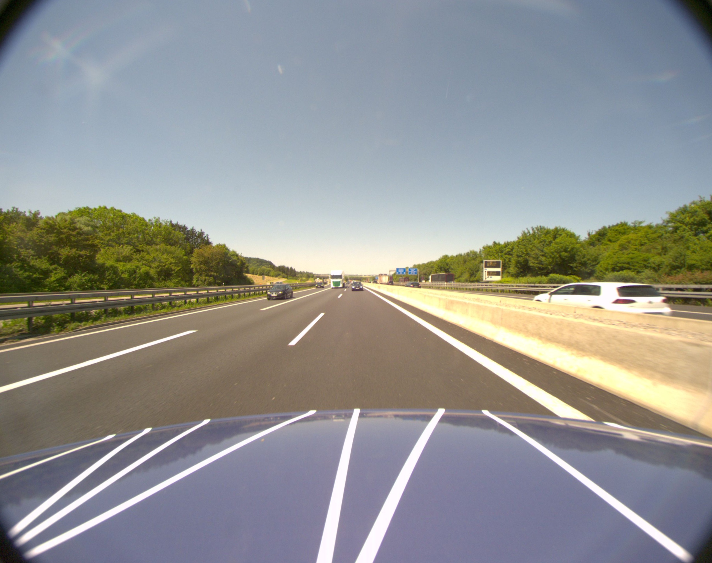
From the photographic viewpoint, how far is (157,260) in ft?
125

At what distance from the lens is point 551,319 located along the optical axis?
21.5 ft

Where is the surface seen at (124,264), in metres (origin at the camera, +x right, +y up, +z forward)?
(-29.38, 2.50, 31.60)

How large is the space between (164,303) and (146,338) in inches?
295

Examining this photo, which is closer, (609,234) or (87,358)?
(87,358)

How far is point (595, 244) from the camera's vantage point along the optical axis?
174 ft

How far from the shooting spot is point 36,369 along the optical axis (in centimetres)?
526

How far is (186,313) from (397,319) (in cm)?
1311

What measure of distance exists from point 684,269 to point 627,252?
956 cm

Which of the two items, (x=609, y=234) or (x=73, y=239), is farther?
(x=609, y=234)

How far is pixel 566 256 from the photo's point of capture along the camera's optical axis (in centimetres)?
4582

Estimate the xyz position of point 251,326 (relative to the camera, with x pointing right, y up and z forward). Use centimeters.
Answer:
(-416, -165, 978)

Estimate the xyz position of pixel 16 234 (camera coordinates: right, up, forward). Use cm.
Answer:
(-3516, 510, 2577)

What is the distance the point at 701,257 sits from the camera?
2903cm

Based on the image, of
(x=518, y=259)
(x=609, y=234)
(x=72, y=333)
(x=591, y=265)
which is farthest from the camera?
(x=518, y=259)

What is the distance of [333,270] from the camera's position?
56.5 meters

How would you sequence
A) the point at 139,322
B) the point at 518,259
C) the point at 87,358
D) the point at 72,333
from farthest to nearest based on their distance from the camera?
1. the point at 518,259
2. the point at 139,322
3. the point at 72,333
4. the point at 87,358

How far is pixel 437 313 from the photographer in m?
10.2

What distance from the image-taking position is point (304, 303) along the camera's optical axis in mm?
18687

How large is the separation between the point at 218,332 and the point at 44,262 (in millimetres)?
29603

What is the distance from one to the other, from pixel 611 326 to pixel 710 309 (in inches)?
84.4

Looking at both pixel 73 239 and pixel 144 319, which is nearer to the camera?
pixel 144 319

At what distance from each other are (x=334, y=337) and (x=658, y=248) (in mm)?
53316
